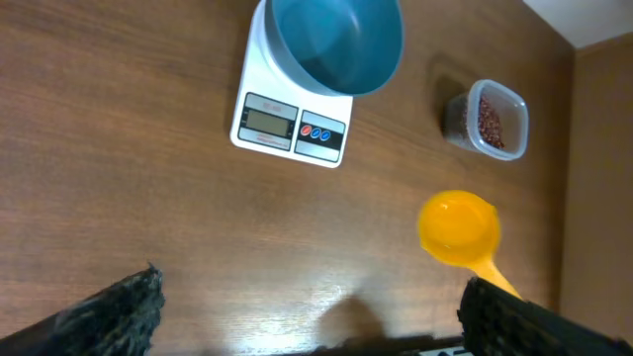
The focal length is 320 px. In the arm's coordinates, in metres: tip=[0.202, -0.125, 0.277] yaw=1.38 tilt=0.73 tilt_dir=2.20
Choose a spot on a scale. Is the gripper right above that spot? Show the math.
Scale: at (290, 126)
Where the gripper would land: (175, 221)
Gap right in the image ~ 0.125 m
Gap up in the image ~ 0.114 m
Image right, in the arm's axes = (cos(yaw), sin(yaw)) = (cos(1.38), sin(1.38)) = (0.190, 0.982)
Image up, in the arm's axes = (-sin(yaw), cos(yaw)) = (-0.982, 0.190)
Move = gap right * image right + gap up * image up = 0.125 * (0.190, 0.982) + 0.114 * (-0.982, 0.190) = (-0.088, 0.144) m
Target = tip + move = (0.202, -0.125) + (-0.088, 0.144) = (0.114, 0.019) m
Distance to move = sqrt((-0.088)**2 + 0.144**2) = 0.169 m
Lined up (within 0.02 m)? 0.169 >= 0.02, so no
